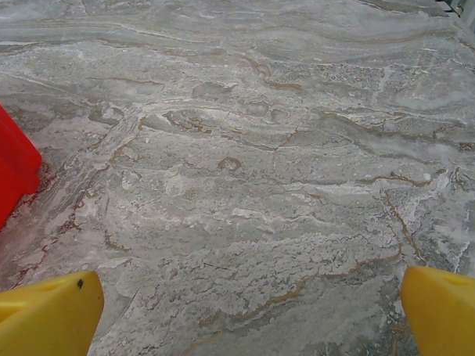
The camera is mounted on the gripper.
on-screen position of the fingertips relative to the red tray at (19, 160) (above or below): Below
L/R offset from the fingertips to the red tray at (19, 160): Left 12.7 centimetres
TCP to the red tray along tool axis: 8.4 centimetres
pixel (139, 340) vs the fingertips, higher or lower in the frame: Lower
